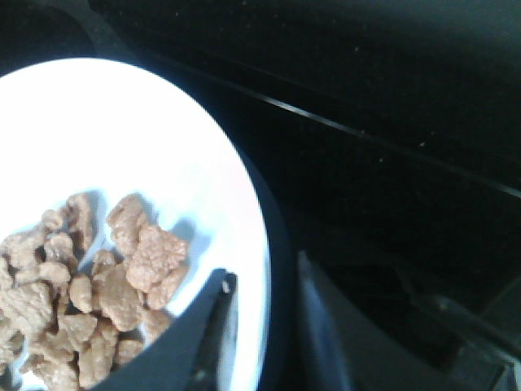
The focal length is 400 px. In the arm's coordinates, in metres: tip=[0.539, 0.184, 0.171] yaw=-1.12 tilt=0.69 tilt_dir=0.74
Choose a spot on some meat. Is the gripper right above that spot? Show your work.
Meat: pixel (98, 301)
Spot straight below the gripper: (277, 297)
Offset right in the picture ≈ -0.072 m
Offset up in the picture ≈ 0.001 m
Picture right, in the arm's axes = (cos(yaw), sin(yaw)) = (cos(-1.12), sin(-1.12)) = (0.436, -0.900)
Picture up, in the arm's axes = (-sin(yaw), cos(yaw)) = (0.900, 0.436)
Move = offset right × picture right + offset up × picture up = -0.072 × (0.436, -0.900) + 0.001 × (0.900, 0.436) = (-0.030, 0.065) m
Goal = tip + move = (0.539, 0.184) + (-0.030, 0.065) = (0.509, 0.249) m
Distance to move = √((-0.030)² + 0.065²) = 0.072 m
Lined up (within 0.02 m)? 0.072 ≥ 0.02, so no
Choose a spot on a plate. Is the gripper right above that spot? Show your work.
Plate: pixel (122, 139)
Spot straight below the gripper: (277, 297)
Offset right in the picture ≈ -0.071 m
Offset up in the picture ≈ 0.070 m
Picture right, in the arm's axes = (cos(yaw), sin(yaw)) = (cos(-1.12), sin(-1.12)) = (0.436, -0.900)
Picture up, in the arm's axes = (-sin(yaw), cos(yaw)) = (0.900, 0.436)
Move = offset right × picture right + offset up × picture up = -0.071 × (0.436, -0.900) + 0.070 × (0.900, 0.436) = (0.032, 0.094) m
Goal = tip + move = (0.539, 0.184) + (0.032, 0.094) = (0.571, 0.278) m
Distance to move = √(0.032² + 0.094²) = 0.099 m
Lined up (within 0.02 m)? 0.099 ≥ 0.02, so no
